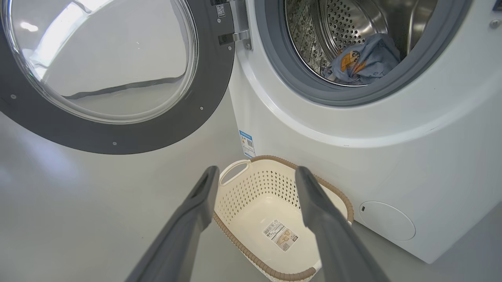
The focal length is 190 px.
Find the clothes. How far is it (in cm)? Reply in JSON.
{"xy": [364, 58], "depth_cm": 41.9}
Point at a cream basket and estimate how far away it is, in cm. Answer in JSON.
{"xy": [275, 219], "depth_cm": 50.1}
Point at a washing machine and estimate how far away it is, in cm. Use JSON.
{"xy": [392, 149], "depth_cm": 29.9}
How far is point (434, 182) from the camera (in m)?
0.276
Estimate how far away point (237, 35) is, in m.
0.408
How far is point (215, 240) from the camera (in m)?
0.478
